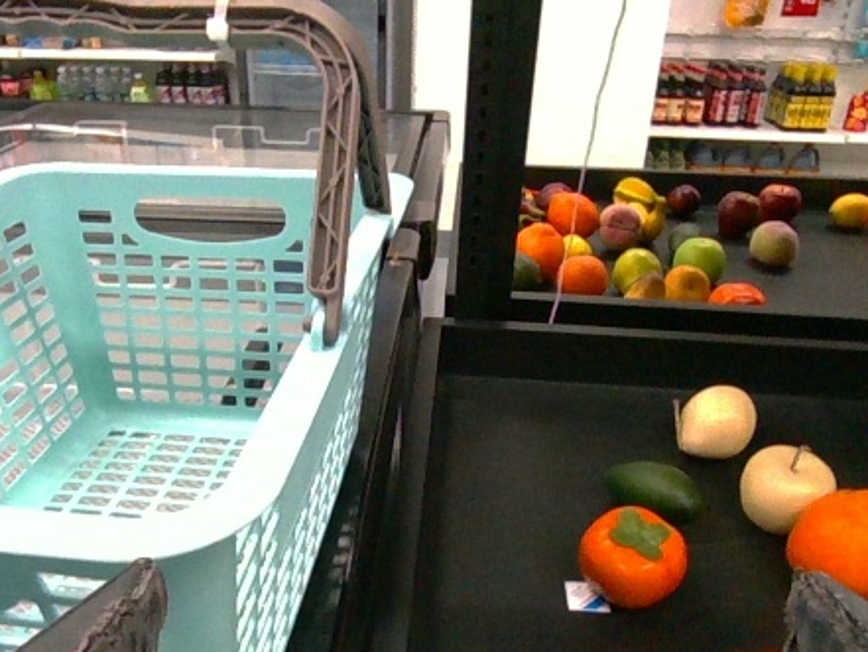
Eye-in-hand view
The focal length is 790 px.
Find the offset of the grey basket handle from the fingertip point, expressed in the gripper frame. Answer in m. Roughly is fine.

Move 0.10 m left, 0.06 m up and 0.25 m forward.

